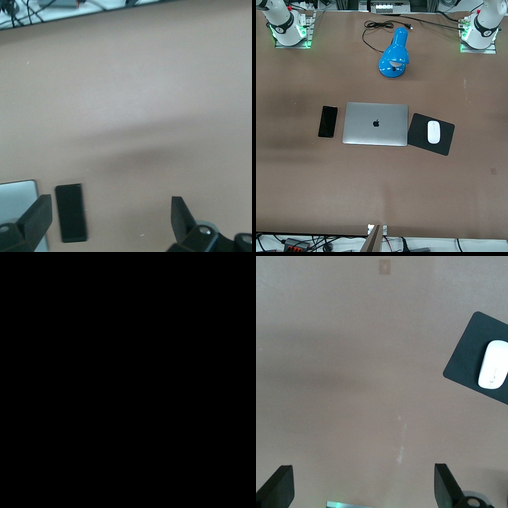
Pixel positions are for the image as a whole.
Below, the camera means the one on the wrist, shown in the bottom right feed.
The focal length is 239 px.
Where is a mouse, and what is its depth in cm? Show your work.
Pixel: (494, 364)
Opposite edges: (489, 389), (502, 341)
Apparent size = sqrt((502 - 489)^2 + (389 - 341)^2) = 50 px
True size ≈ 11.2 cm
Distance from the camera = focal length * true size / apparent size = 239 * 11.2 / 50 = 53.5 cm
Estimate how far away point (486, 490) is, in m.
0.646
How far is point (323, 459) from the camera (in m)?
0.650
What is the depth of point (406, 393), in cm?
57.9
